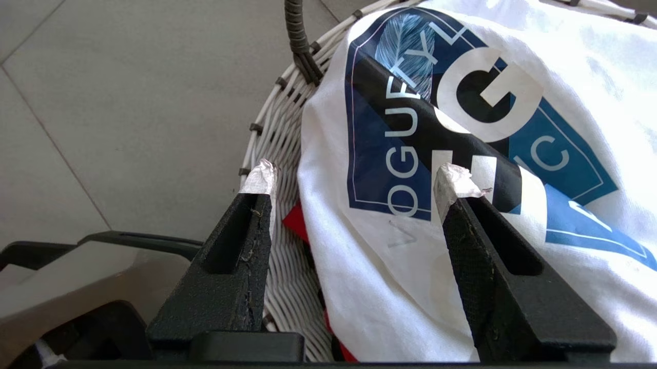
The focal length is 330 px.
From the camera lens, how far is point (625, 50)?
17.1 centimetres

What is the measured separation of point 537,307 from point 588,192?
110 mm

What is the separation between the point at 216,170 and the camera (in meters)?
0.640

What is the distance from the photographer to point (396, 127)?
0.522ft

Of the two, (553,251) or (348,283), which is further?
(348,283)

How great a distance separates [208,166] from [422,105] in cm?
56.2

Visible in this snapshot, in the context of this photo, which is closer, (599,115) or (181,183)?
(599,115)

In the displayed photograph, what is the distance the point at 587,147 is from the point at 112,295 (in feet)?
1.497

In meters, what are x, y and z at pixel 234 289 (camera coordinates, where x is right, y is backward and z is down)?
(-0.020, -0.070, 0.022)

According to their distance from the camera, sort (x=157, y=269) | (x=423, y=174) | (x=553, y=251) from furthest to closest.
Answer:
(x=157, y=269) → (x=423, y=174) → (x=553, y=251)

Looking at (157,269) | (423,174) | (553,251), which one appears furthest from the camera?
(157,269)

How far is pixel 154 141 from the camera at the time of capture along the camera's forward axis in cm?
66.4

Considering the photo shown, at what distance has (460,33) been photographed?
0.556 feet

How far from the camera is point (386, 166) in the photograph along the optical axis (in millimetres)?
167

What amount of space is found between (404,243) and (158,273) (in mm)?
318

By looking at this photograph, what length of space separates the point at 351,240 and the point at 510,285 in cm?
12.1

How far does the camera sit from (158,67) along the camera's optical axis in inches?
26.58

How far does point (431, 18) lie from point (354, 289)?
0.150 m

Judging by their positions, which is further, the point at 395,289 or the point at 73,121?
the point at 73,121

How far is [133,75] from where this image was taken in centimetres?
68.4

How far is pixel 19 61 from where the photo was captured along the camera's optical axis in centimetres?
71.5

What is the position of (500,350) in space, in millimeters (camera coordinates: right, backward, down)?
(37, -72, 36)

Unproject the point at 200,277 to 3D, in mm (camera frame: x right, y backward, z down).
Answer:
(-28, -73, 20)
